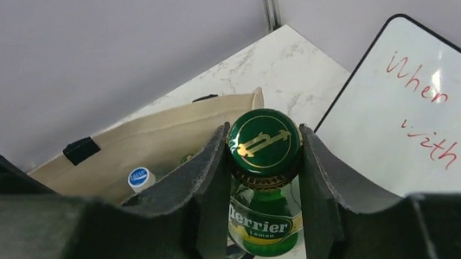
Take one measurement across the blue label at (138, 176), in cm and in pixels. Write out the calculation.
Physical size: about 2.7 cm
Opposite edges: (130, 183), (147, 170)
Size in the image = sqrt((147 - 130)^2 + (183 - 170)^2) = 21 px
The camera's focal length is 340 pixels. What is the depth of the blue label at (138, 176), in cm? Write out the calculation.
Depth = focal length * physical size / size in the image = 340 * 2.7 / 21 = 43.7 cm
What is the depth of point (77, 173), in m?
0.461
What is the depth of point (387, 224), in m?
0.032
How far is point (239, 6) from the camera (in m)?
0.870
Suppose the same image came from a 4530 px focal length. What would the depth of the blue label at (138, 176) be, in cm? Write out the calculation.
Depth = focal length * physical size / size in the image = 4530 * 2.7 / 21 = 582.4 cm
